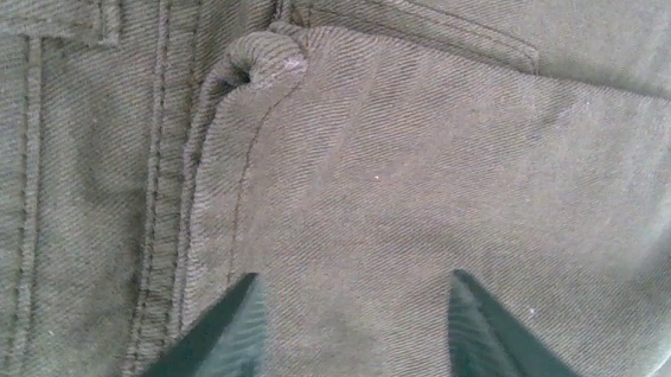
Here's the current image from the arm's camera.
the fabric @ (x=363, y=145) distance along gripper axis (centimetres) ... 7
